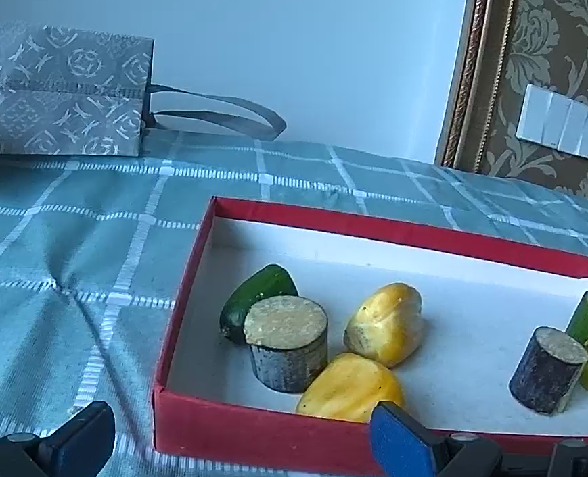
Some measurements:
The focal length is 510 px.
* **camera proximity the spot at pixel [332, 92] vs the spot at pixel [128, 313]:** The spot at pixel [128, 313]
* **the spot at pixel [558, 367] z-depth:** 21.9 centimeters
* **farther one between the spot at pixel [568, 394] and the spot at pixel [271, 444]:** The spot at pixel [568, 394]
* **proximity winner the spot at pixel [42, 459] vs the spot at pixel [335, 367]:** The spot at pixel [42, 459]
